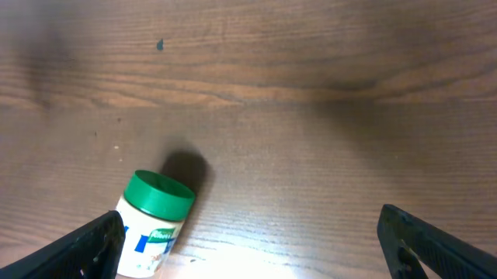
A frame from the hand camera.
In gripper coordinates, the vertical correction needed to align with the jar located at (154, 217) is 8.7cm down.
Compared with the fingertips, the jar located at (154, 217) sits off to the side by 8.3cm left.
